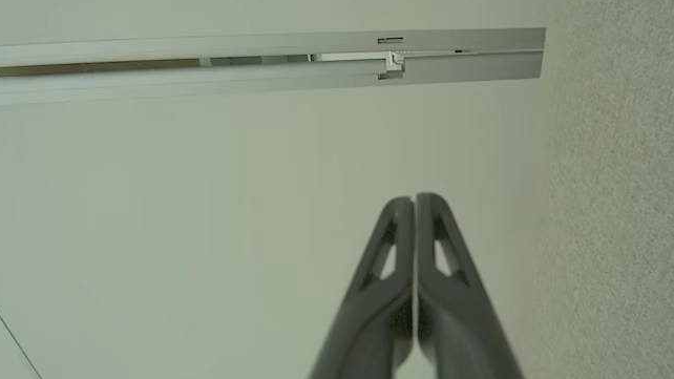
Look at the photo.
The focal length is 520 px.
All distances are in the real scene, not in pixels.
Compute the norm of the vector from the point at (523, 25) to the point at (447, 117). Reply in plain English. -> The point at (523, 25) and the point at (447, 117) sit about 16.9 cm from each other.
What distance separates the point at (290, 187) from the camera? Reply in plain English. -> Relative to the camera, the point at (290, 187) sits at a depth of 85.8 cm.
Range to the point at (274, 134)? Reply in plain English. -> Measured from the camera, the point at (274, 134) is 80.6 cm away.
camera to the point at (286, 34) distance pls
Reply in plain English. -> The depth of the point at (286, 34) is 71.5 cm.
